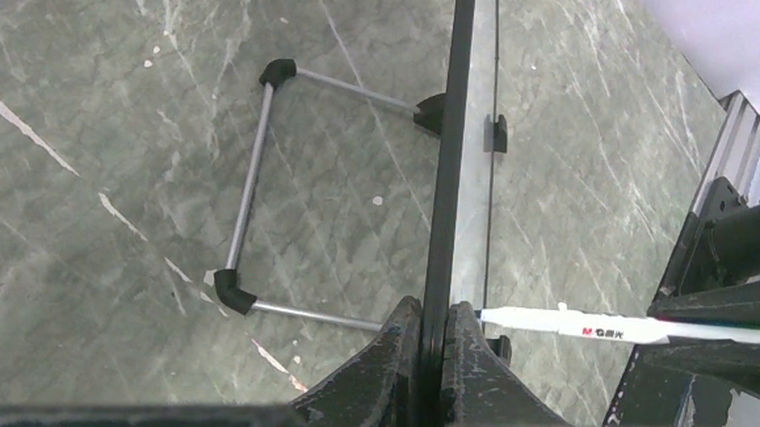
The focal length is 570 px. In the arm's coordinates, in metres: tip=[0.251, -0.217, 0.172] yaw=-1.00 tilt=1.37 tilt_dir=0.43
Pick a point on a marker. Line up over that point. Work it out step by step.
Marker: at (666, 327)
Spot straight below the gripper: (259, 400)
Gap right in the picture: about 0.100 m
Gap up in the picture: about 0.014 m
Picture right, in the arm's axes = (cos(yaw), sin(yaw)) = (cos(-1.00), sin(-1.00)) = (0.540, -0.841)
Picture up, in the arm's axes = (-sin(yaw), cos(yaw)) = (0.841, 0.540)
Move = gap right * picture right + gap up * picture up = 0.100 * (0.540, -0.841) + 0.014 * (0.841, 0.540) = (0.066, -0.077) m
Goal = tip + move = (0.251, -0.217) + (0.066, -0.077) = (0.317, -0.294) m
Distance to move = sqrt(0.066^2 + (-0.077)^2) = 0.101 m
Lined up already (within 0.02 m)? 0.101 >= 0.02, so no
